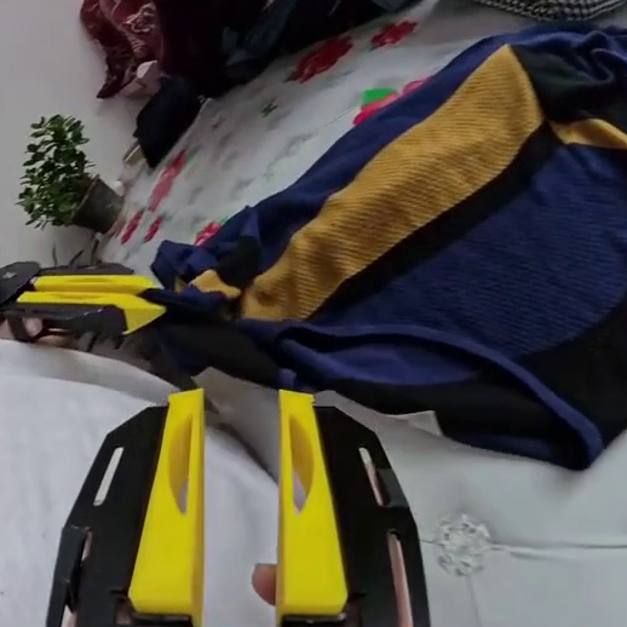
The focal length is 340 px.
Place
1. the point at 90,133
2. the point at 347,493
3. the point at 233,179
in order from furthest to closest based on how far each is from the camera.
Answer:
1. the point at 90,133
2. the point at 233,179
3. the point at 347,493

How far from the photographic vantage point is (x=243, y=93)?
1.015 m

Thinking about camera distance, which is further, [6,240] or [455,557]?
[6,240]

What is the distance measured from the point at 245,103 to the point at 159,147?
0.635 meters

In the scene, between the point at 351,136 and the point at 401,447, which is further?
the point at 351,136

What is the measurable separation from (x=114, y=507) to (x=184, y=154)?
1.339 metres

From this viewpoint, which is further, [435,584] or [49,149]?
[49,149]

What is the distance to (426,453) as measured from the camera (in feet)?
0.835

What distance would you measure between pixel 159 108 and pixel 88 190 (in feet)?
1.635

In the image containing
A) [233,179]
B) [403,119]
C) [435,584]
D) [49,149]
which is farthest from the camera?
[49,149]

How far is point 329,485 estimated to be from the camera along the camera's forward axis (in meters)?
0.078

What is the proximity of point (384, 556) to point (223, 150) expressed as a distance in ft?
3.320

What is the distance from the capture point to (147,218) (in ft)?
3.840

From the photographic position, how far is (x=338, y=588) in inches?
2.08

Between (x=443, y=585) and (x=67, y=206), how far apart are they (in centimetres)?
175.8

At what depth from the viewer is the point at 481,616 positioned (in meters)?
0.174

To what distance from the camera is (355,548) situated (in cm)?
6.2

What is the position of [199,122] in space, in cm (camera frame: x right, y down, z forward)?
(-39.1, -76.9, 121.6)

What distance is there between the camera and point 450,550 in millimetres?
214

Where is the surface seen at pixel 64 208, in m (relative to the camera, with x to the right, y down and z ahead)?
(-1.065, -0.545, 1.260)

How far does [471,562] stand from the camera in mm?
201

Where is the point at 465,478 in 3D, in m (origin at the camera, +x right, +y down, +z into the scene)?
(0.123, 0.116, 0.233)

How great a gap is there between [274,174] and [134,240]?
0.787 m
